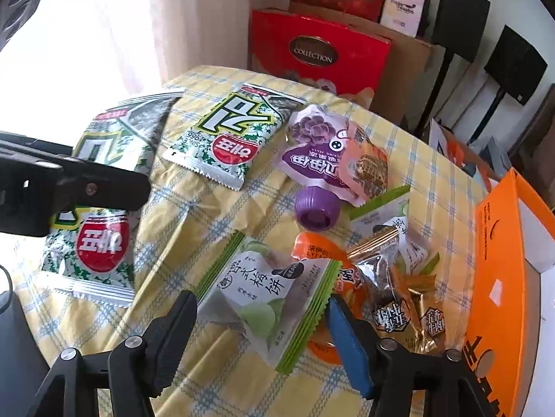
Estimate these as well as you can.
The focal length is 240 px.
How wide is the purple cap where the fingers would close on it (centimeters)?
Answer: 3.0
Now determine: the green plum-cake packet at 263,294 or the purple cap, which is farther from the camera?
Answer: purple cap
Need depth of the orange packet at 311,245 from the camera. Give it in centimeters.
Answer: 15.4
